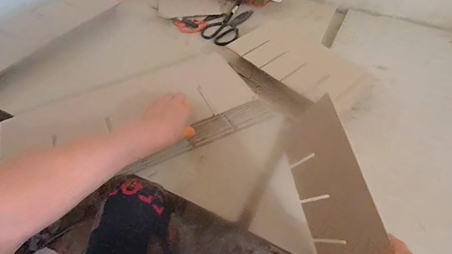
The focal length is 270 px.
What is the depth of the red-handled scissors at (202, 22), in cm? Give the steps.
Edge pixels: (173, 21), (222, 17)
Real span across the line of sight ~ 14.5 cm
Apparent span = sqrt((222 - 173)**2 + (21 - 17)**2) = 49 px
Distance from the camera = focal length * real span / apparent span = 270 * 14.5 / 49 = 79.9 cm
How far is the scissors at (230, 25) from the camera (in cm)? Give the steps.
Edge pixels: (238, 5), (214, 44)
Real span across the line of sight ~ 13.4 cm
Apparent span = sqrt((238 - 214)**2 + (44 - 5)**2) = 46 px
Distance from the camera = focal length * real span / apparent span = 270 * 13.4 / 46 = 78.7 cm
